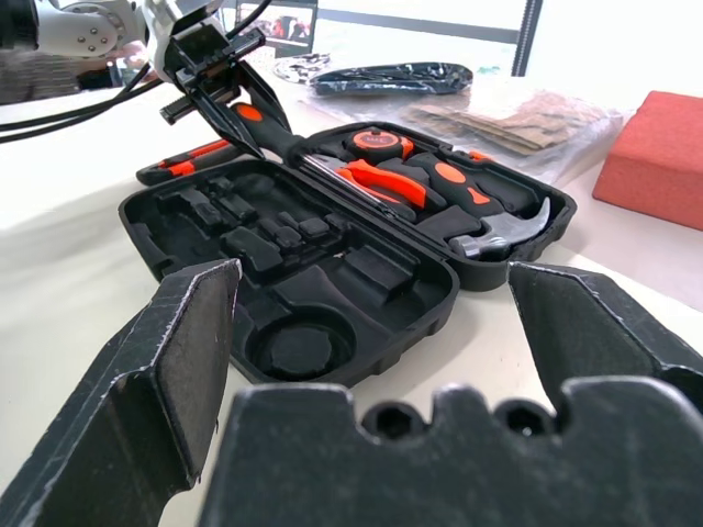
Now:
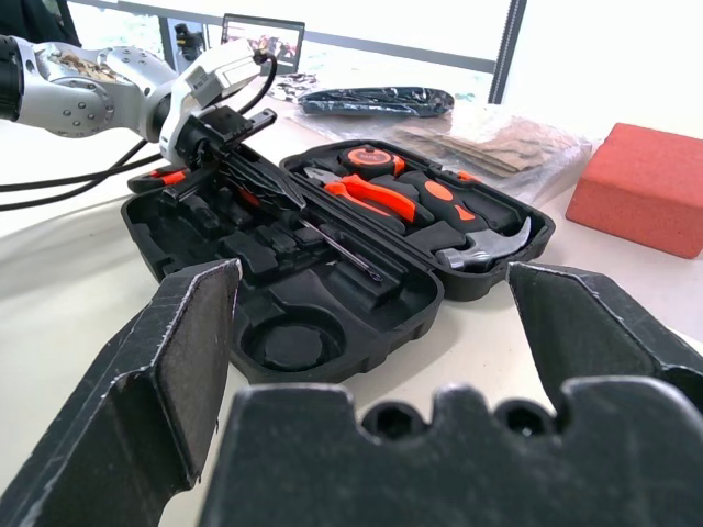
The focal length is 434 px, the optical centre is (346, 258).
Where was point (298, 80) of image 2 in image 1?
[311, 61]
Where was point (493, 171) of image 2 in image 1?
[515, 149]
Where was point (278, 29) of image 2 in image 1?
[292, 8]
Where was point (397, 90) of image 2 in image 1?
[412, 67]
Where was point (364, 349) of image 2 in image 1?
[370, 349]
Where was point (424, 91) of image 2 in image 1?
[441, 66]
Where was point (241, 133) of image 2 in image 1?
moved
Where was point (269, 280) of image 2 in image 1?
[274, 278]
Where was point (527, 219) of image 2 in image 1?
[546, 199]
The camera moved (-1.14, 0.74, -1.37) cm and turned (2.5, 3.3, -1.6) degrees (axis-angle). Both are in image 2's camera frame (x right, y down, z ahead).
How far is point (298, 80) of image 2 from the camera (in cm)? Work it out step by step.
Match in image 1: (311, 61)
Lens distortion: small
Corrected for the turn = (311, 61) rotated by (-2.5, -3.3, 1.6) degrees = (292, 81)
Parallax in x = 292 - 298 = -6 px, too small to triangulate
Depth by eye ~ 82.3 cm
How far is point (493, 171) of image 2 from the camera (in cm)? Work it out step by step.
Match in image 1: (515, 149)
Lens distortion: small
Corrected for the turn = (515, 149) rotated by (-2.5, -3.3, 1.6) degrees = (488, 175)
Parallax in x = 488 - 493 = -5 px, too small to triangulate
Depth by eye ~ 49.0 cm
